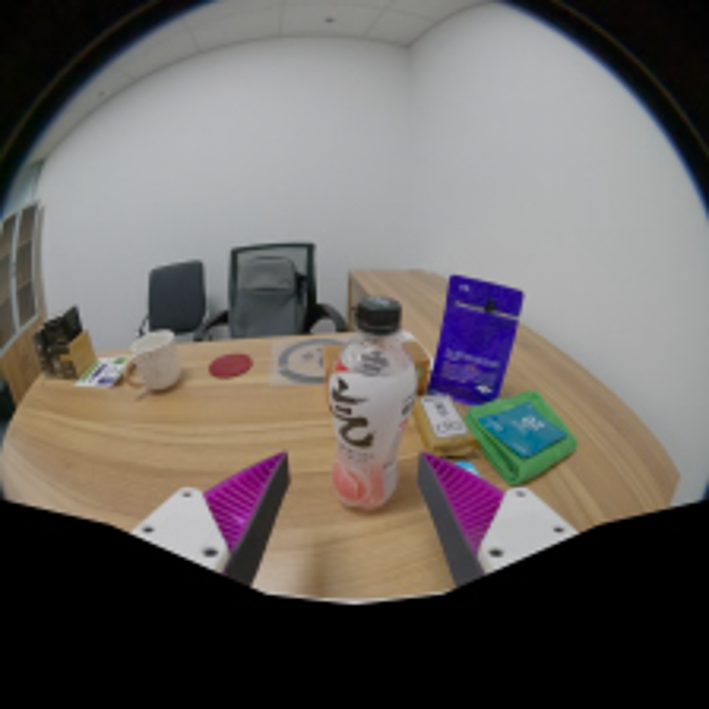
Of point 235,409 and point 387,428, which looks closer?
point 387,428

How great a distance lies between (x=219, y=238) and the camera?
141.7cm

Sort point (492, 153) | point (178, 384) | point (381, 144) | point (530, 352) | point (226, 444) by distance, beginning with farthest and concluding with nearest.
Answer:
point (381, 144) → point (492, 153) → point (530, 352) → point (178, 384) → point (226, 444)

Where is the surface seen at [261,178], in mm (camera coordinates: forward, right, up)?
(1313, -549, 1021)

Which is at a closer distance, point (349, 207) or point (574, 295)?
point (574, 295)

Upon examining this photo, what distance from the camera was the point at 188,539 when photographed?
0.062 metres

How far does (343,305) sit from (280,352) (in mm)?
1253

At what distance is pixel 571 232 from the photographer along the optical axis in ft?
1.816

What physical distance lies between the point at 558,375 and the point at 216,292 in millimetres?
1753

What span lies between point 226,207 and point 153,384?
1.388m

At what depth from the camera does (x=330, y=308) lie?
47.35 inches

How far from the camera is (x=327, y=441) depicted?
345 millimetres

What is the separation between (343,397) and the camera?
187 mm

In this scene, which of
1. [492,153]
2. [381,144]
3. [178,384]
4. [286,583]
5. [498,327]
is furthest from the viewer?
[381,144]

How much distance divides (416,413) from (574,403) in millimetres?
345

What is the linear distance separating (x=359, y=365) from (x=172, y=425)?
1.096ft

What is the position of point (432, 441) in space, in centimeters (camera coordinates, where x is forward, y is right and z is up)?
(31.2, 9.2, -10.5)

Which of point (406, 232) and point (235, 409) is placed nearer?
point (235, 409)

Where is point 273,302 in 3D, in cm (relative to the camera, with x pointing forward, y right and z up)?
(111.3, -34.0, 21.5)

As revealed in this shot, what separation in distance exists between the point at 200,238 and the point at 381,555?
1.759 metres

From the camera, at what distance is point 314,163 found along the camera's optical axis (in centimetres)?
133.2

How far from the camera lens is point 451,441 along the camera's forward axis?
1.009 feet

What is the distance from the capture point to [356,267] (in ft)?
5.486
